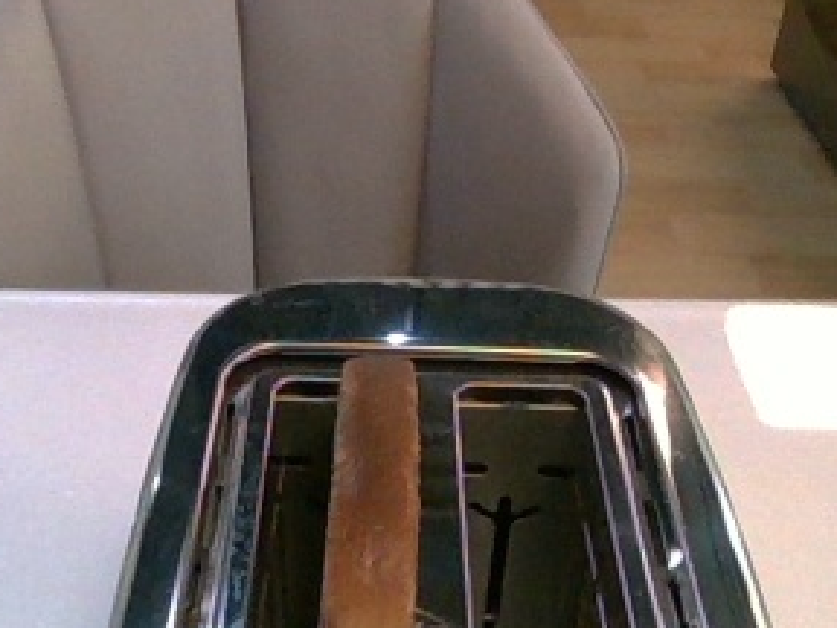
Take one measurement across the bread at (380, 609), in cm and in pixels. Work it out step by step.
True size: about 1.9 cm
Edge pixels: (321, 604), (414, 613)
Apparent size = sqrt((414 - 321)^2 + (613 - 604)^2) = 93 px
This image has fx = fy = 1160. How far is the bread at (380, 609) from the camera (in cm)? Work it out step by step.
Depth = focal length * true size / apparent size = 1160 * 1.9 / 93 = 23.7 cm
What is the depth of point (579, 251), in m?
0.842
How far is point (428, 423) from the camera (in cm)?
32.9
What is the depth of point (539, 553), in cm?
37.2
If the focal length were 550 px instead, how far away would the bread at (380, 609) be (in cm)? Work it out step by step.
Depth = focal length * true size / apparent size = 550 * 1.9 / 93 = 11.2 cm
